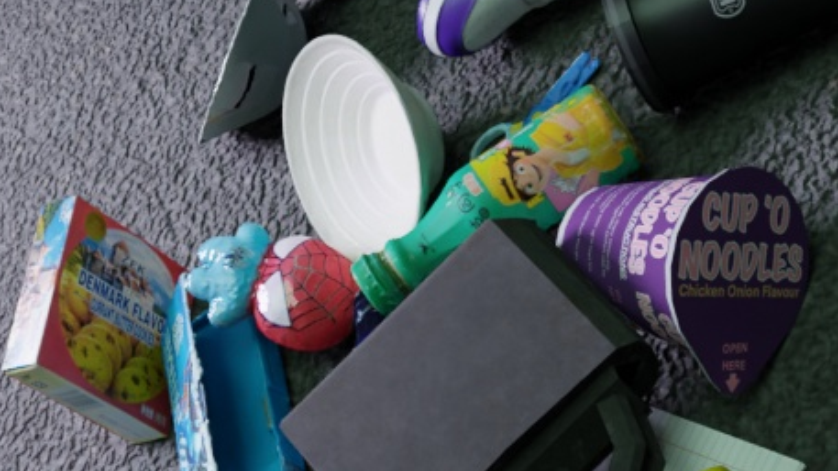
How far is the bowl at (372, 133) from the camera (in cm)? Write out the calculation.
Opposite edges: (350, 38), (350, 260)
Actual size ~ 16.3 cm
Size in pixels = 260 - 38 = 222 px
Focal length ~ 1680 px
Distance = focal length * actual size / size in pixels = 1680 * 16.3 / 222 = 123.4 cm
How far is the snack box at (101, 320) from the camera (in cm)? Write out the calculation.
Opposite edges: (90, 203), (92, 421)
Actual size ~ 16.6 cm
Size in pixels = sqrt((92 - 90)**2 + (421 - 203)**2) = 218 px
Distance = focal length * actual size / size in pixels = 1680 * 16.6 / 218 = 127.9 cm
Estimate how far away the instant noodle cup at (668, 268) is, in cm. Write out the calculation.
Opposite edges: (577, 199), (773, 360)
Actual size ~ 15.7 cm
Size in pixels = sqrt((773 - 577)**2 + (360 - 199)**2) = 254 px
Distance = focal length * actual size / size in pixels = 1680 * 15.7 / 254 = 103.8 cm
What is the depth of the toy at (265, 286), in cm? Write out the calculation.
Opposite edges: (183, 275), (353, 316)
Actual size ~ 12.8 cm
Size in pixels = sqrt((353 - 183)**2 + (316 - 275)**2) = 175 px
Distance = focal length * actual size / size in pixels = 1680 * 12.8 / 175 = 122.9 cm
